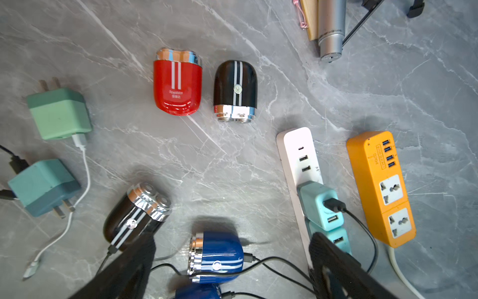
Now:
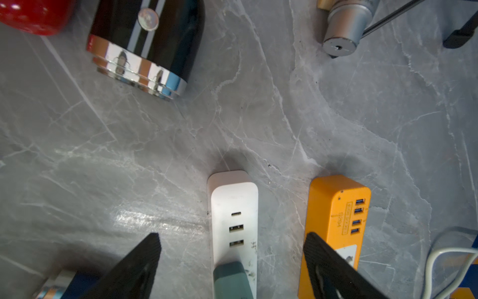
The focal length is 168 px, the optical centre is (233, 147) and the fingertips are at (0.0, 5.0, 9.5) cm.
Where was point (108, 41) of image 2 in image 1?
[224, 105]
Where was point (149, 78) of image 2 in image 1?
[244, 114]
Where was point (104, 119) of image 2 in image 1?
[219, 144]
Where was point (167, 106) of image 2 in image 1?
[246, 126]
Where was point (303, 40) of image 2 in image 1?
[307, 60]
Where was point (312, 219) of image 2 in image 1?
[356, 168]
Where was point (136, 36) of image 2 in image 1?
[235, 97]
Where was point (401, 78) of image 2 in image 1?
[384, 51]
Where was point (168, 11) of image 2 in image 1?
[244, 81]
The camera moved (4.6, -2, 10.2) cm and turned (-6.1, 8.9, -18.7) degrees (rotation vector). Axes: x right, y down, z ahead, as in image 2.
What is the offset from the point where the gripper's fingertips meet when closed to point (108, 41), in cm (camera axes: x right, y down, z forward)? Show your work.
In image 1: (224, 105)
Lens distortion: small
Corrected for the turn = (224, 105) rotated by (6.1, -8.9, 18.7) degrees = (215, 80)
Shift in x = 215 - 108 = 107 px
Pixels from centre = 215 - 233 = -18 px
Depth = (focal length × move right - pixels from centre × move ahead) / shift = (168 × 4.6 - (-18) × 10.2) / 107 = (772.8 - (-183.6)) / 107 = 956.4 / 107 = 8.9 cm
Right of the camera ≈ -6.7 cm
Down from the camera ≈ -5.3 cm
From the fingertips = (right, down, depth) - fingertips = (-6.7, -5.3, 8.9) - (0.0, 5.0, 9.5) = (-6.7, -10.3, -0.6) cm
If I closed now, would that point be between the fingertips? no
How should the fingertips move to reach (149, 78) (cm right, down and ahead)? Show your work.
In image 1: (244, 114)
Lens distortion: small
Corrected for the turn = (244, 114) rotated by (6.1, -8.9, 18.7) degrees = (231, 97)
Shift in x = 231 - 149 = 82 px
Pixels from centre = 231 - 233 = -2 px
Depth = (focal length × move right - pixels from centre × move ahead) / shift = (168 × 4.6 - (-2) × 10.2) / 82 = (772.8 - (-20.4)) / 82 = 793.2 / 82 = 9.7 cm
Right of the camera ≈ -4.9 cm
Down from the camera ≈ -3.7 cm
From the fingertips = (right, down, depth) - fingertips = (-4.9, -3.7, 9.7) - (0.0, 5.0, 9.5) = (-4.9, -8.7, 0.2) cm
If I closed now, would that point be between the fingertips? no
